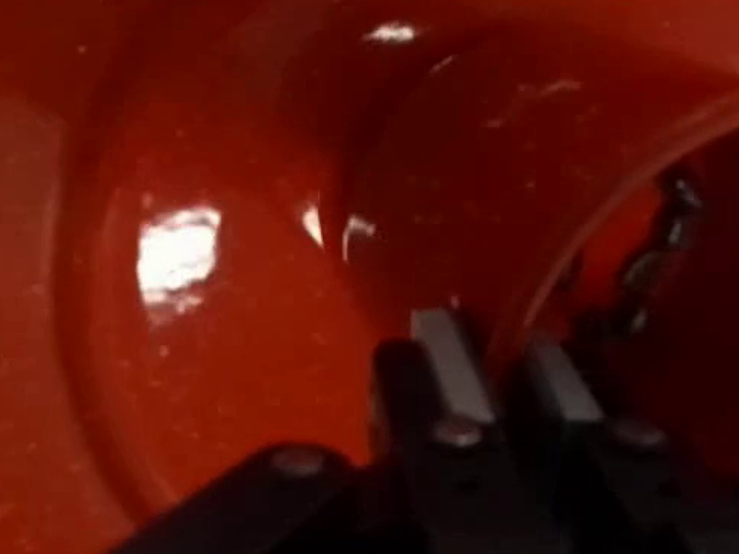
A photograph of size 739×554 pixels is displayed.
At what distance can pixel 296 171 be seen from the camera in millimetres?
225

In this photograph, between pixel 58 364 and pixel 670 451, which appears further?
pixel 58 364

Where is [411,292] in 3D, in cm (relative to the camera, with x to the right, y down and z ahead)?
(0.7, 0.3, 19.7)

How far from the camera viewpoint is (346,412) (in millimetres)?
246

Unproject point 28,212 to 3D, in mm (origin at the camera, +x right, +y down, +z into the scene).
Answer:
(-64, -12, 203)

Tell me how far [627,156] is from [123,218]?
0.107 metres

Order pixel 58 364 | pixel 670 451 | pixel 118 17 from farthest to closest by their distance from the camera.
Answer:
pixel 58 364 > pixel 118 17 > pixel 670 451

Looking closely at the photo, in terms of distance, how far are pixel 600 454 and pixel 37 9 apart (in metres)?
0.123

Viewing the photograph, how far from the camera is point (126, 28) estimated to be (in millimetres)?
198

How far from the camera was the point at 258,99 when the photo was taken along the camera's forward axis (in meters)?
0.217

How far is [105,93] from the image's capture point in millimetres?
203

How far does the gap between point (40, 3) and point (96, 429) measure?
8.8 centimetres

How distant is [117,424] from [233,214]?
0.166 feet

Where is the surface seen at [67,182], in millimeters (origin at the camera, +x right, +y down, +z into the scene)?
(-57, -18, 206)

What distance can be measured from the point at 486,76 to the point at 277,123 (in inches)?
1.64

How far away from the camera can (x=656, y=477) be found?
12.4 centimetres

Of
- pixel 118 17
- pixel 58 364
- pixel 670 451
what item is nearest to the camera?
pixel 670 451

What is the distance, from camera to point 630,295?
0.240 m

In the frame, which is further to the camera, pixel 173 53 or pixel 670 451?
pixel 173 53

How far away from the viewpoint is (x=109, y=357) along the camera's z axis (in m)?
0.224

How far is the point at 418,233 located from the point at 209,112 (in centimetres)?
5.0

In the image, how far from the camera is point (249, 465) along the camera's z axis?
121 mm
